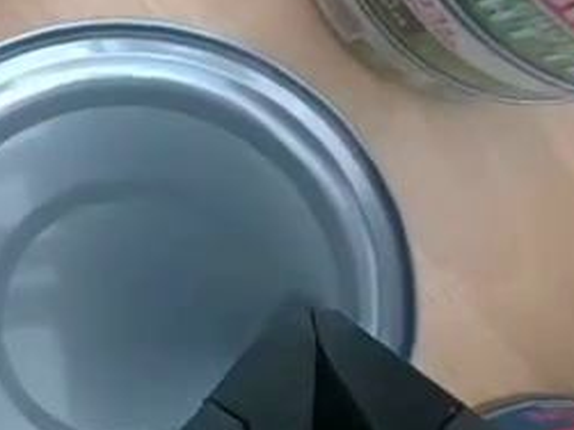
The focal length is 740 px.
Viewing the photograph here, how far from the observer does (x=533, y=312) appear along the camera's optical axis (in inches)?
7.22

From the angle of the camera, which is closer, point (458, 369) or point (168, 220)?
point (168, 220)

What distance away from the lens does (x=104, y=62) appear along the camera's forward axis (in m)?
0.11

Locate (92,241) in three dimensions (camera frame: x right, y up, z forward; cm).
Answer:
(-3.1, -0.4, 11.5)

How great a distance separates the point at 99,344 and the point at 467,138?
99 millimetres

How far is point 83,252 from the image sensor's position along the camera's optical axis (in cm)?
11.5

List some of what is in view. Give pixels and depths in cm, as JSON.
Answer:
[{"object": "silver-topped can", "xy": [110, 314], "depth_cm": 11.7}]

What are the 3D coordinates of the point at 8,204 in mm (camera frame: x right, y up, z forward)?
(-43, 2, 111)

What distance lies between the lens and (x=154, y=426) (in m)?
0.12

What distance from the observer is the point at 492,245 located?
7.04 inches

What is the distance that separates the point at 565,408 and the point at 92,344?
0.12m

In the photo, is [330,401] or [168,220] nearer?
[330,401]

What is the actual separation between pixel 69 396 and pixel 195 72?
0.06 m

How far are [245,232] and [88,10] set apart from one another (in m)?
0.07

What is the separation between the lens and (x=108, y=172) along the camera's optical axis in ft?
0.37

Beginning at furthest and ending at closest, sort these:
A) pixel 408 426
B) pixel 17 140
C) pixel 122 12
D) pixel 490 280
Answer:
pixel 490 280 → pixel 122 12 → pixel 17 140 → pixel 408 426

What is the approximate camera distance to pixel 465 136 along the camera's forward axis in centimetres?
17.3

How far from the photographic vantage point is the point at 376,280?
120 mm
